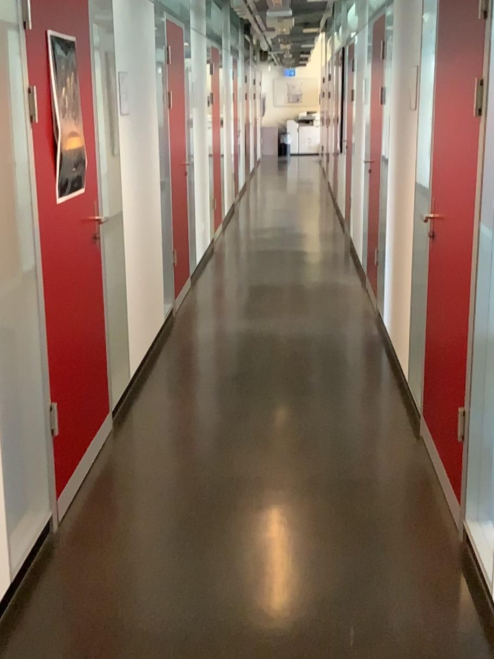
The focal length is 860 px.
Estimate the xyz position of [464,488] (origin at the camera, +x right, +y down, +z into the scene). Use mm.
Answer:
(777, 568, 3119)

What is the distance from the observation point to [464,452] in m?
3.13

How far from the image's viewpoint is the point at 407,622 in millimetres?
2666

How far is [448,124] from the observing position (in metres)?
3.52

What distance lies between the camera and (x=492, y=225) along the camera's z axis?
275cm

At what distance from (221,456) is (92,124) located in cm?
158

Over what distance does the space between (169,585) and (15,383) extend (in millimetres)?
834

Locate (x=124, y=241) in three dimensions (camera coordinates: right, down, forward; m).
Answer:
(-0.64, -0.46, 4.50)

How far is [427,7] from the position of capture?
370 cm

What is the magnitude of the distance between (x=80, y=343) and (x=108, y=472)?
58cm

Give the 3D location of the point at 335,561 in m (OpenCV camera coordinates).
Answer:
(0.30, 0.79, 2.99)

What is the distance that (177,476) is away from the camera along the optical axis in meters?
3.68

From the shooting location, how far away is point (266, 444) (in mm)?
4006

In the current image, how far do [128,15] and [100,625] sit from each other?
3197 mm

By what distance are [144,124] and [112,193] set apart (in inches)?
31.3

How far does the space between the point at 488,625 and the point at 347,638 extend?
42cm

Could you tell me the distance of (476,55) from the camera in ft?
10.2

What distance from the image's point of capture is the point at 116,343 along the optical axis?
441 cm
